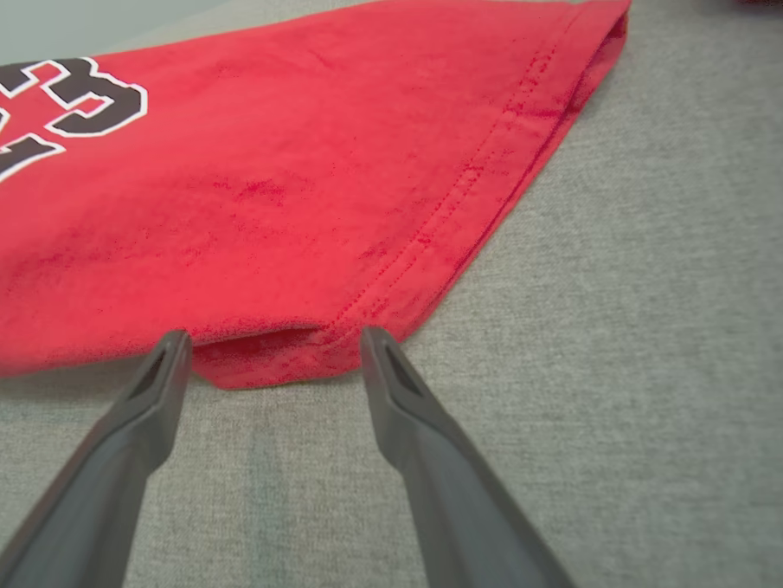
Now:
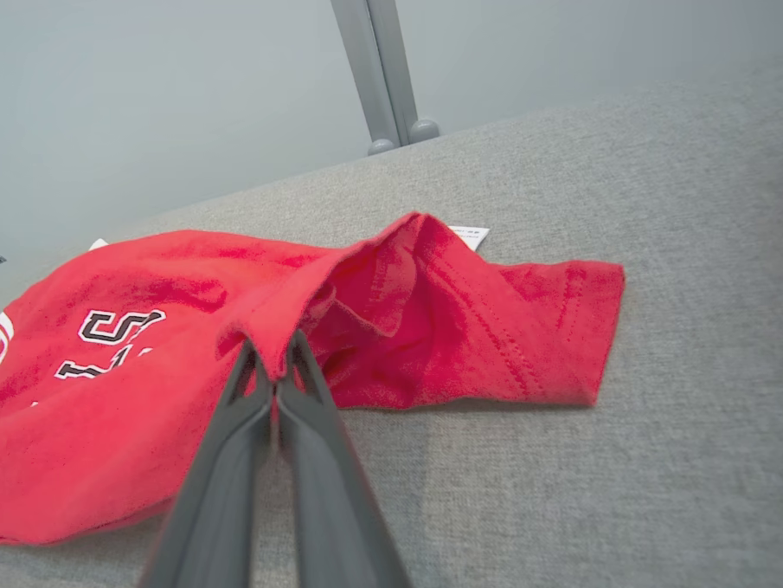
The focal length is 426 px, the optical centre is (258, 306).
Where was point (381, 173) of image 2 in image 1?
out of view
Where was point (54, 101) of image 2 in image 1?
out of view
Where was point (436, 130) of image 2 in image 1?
out of view
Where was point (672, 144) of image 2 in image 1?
out of view
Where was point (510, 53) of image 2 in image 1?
out of view
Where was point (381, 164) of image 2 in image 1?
out of view
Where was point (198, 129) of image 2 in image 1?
out of view
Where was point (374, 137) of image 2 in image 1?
out of view
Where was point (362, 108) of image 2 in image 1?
out of view
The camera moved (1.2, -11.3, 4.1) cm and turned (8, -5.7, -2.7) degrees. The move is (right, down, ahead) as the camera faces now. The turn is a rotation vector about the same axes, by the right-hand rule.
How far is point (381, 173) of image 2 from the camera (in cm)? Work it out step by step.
In image 1: out of view, so can't triangulate
Estimated depth: about 30.0 cm
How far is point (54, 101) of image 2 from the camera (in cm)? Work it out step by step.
In image 1: out of view, so can't triangulate
Estimated depth: about 68.1 cm
